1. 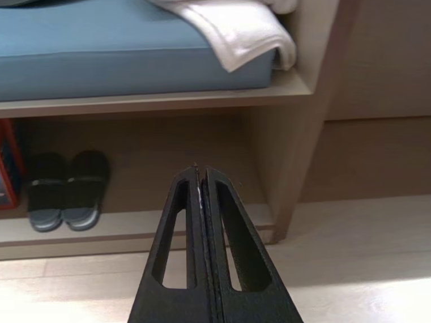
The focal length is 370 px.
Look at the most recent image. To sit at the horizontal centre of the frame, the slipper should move right.
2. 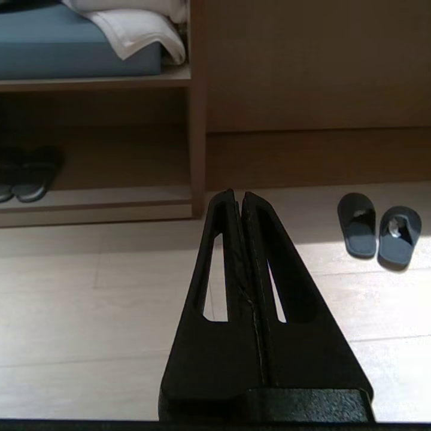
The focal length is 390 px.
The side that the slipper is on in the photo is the right.
